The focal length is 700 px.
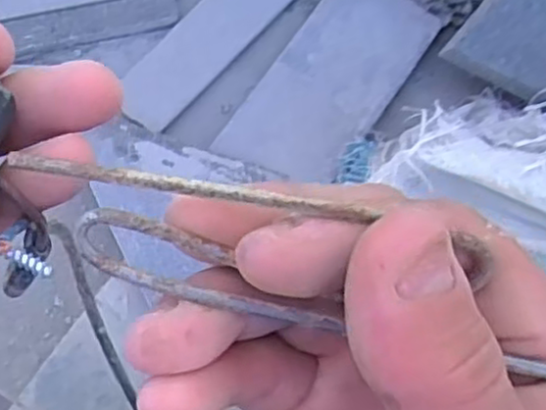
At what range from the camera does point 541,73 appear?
55.5 cm

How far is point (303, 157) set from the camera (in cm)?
57.1

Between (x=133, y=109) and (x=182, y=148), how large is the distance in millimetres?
66

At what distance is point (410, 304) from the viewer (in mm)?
126

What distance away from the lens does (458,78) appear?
0.625m

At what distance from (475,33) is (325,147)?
0.133 meters

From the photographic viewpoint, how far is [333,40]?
0.594 metres

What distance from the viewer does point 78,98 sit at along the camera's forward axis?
0.487 feet

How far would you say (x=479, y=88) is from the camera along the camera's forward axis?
618 mm

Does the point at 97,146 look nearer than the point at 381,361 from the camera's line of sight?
No

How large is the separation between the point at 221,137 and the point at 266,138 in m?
0.036

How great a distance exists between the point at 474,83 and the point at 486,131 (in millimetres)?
96

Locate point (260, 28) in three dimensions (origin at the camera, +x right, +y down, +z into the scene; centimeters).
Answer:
(-1.3, -14.9, 59.8)

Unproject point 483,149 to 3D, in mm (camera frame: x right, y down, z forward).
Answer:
(128, -36, 477)

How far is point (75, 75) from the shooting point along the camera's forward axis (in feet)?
0.485

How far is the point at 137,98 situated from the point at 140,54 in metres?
0.041

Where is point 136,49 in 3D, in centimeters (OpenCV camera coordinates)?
(-11.5, -13.2, 58.1)

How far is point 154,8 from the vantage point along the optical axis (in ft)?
1.905
